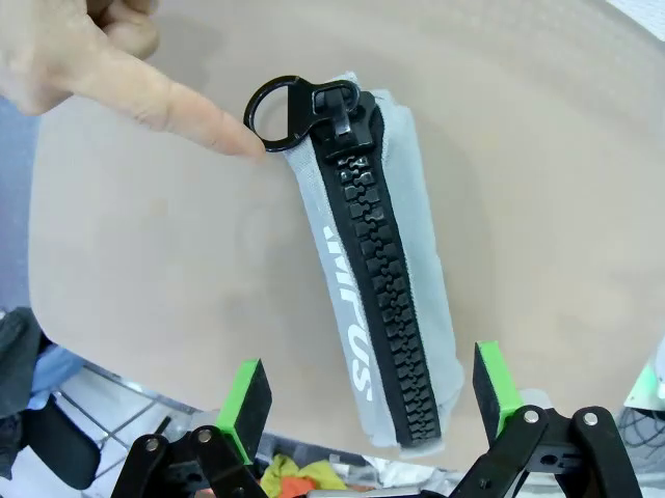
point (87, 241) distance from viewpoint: 26.7 centimetres.
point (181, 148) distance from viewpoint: 24.5 centimetres.
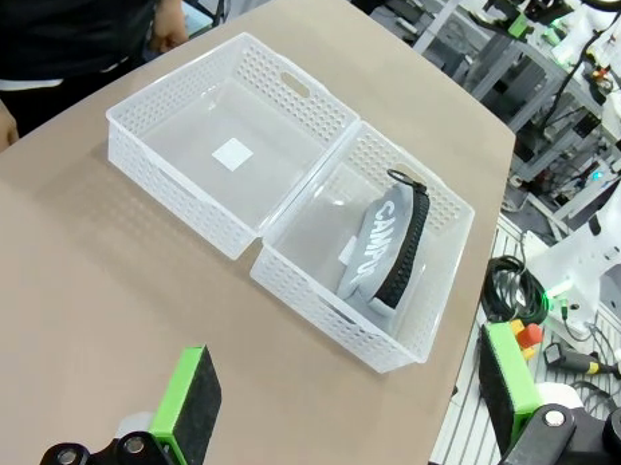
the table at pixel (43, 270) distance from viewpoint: 42.9 centimetres.
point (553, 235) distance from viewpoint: 259.1 centimetres.
